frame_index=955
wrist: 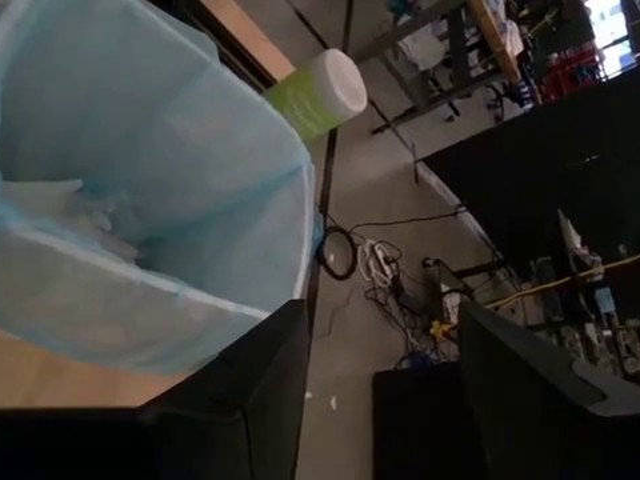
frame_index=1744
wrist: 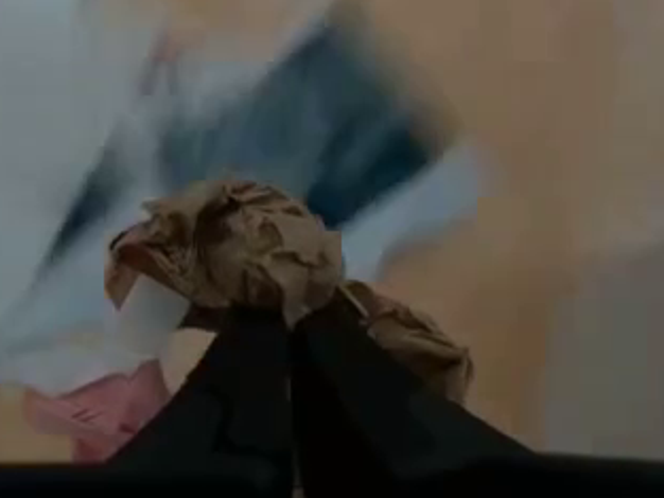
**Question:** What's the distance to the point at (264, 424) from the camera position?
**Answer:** Around 6.8cm.

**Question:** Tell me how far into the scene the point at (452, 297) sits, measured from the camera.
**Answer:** Depth: 27.9cm.

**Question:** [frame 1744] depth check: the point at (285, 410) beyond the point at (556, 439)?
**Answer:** Nope

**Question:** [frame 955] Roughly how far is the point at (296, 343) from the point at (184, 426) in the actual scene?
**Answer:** It's about 4.7cm.

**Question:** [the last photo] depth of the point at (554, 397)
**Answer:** About 25.5cm.

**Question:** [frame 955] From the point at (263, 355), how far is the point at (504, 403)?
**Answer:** Roughly 4.5cm.

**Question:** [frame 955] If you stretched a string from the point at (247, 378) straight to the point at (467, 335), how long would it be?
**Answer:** approx 5.1cm

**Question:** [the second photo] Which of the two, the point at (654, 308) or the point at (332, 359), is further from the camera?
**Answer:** It's the point at (654, 308).

